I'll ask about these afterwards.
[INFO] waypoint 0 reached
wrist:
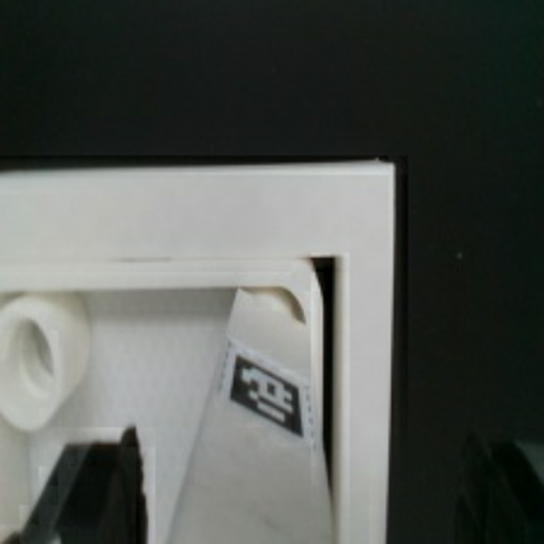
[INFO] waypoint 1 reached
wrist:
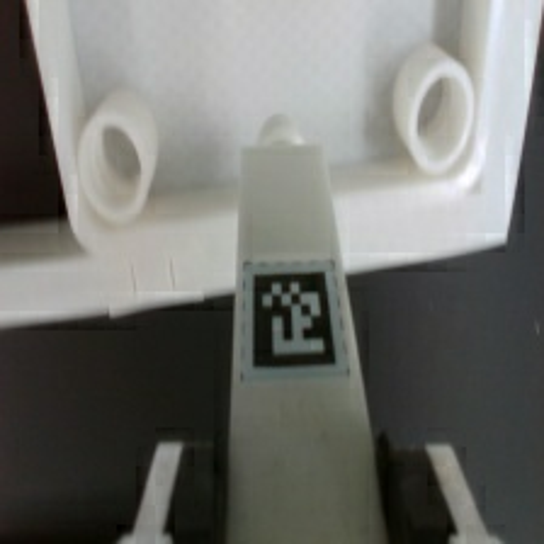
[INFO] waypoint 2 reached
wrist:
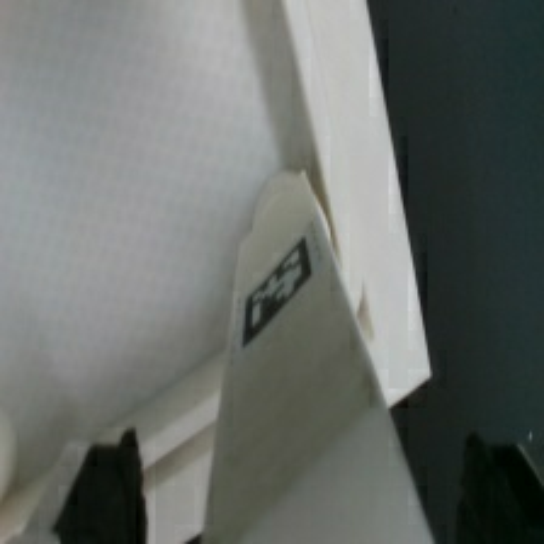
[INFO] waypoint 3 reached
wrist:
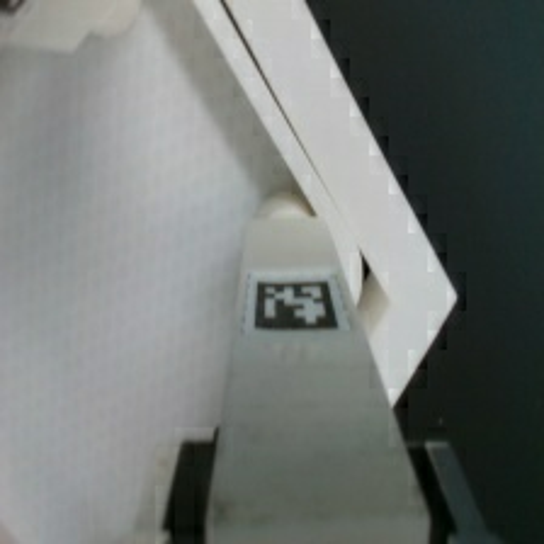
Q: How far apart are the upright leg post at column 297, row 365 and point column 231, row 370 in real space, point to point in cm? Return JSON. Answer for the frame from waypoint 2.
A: {"result_cm": 2.4}
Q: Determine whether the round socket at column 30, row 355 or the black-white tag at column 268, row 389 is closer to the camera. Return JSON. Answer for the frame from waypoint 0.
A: {"result": "black-white tag"}
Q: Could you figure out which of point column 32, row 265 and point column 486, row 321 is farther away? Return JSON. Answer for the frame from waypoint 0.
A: {"result": "point column 486, row 321"}
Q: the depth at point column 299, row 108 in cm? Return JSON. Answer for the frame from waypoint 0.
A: {"result_cm": 17.9}
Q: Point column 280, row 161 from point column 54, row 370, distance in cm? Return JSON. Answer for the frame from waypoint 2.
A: {"result_cm": 12.3}
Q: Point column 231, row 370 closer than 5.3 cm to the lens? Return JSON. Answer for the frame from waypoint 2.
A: {"result": false}
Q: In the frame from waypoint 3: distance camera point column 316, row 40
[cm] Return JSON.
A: {"result_cm": 14.0}
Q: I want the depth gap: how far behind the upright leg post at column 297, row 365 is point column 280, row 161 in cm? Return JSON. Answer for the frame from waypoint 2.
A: {"result_cm": 10.1}
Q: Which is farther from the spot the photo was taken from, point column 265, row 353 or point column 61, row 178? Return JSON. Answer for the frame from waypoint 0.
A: {"result": "point column 61, row 178"}
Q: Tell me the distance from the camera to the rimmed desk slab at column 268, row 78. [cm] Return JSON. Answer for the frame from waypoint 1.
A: {"result_cm": 20.7}
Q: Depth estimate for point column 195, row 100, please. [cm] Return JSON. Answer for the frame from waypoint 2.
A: {"result_cm": 17.0}
